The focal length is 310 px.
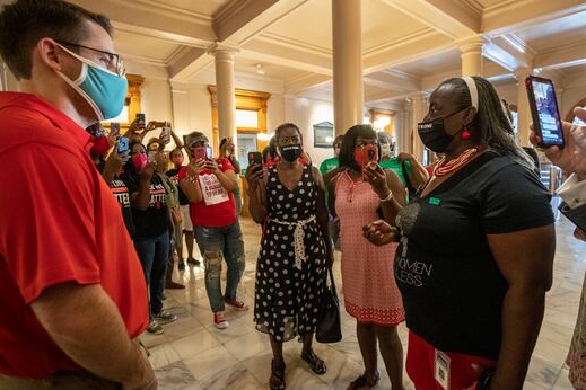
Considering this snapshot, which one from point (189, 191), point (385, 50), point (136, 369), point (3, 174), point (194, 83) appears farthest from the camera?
point (194, 83)

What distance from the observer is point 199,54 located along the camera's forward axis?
6.51 m

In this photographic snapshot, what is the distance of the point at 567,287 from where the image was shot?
10.5 feet

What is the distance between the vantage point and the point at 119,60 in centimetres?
96

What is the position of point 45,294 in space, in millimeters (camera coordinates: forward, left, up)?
(605, 462, -187)

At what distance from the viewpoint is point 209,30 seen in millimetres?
5617

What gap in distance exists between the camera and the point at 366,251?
1.70m

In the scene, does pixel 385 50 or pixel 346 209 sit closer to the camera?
pixel 346 209

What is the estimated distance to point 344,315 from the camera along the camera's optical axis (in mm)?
2882

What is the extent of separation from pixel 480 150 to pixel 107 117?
1162 millimetres

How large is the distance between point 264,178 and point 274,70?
26.1 ft

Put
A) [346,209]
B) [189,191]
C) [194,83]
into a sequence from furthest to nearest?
[194,83] > [189,191] > [346,209]

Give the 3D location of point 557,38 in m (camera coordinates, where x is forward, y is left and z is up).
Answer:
(6.84, -6.03, 3.57)

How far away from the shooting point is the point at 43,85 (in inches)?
31.1

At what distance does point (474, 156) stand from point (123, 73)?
1.15m

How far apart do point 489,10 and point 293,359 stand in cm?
645

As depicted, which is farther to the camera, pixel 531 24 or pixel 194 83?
pixel 194 83

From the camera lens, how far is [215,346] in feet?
8.17

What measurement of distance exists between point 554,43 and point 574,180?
9.11 metres

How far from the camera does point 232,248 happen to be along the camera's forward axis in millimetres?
2849

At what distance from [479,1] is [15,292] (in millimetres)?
6860

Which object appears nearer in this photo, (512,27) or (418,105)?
(512,27)

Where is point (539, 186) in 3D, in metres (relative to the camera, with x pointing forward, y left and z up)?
(0.86, -0.70, 0.02)
